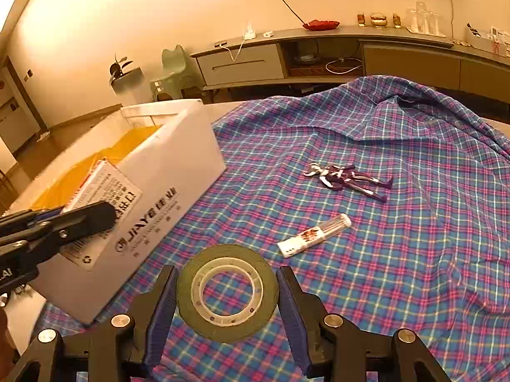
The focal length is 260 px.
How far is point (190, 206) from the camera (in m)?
0.351
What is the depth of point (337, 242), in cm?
24.5
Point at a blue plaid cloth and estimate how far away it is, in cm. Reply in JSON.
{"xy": [443, 262], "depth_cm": 17.0}
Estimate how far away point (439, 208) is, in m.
0.225
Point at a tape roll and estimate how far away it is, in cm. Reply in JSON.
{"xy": [223, 258], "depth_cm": 12.5}
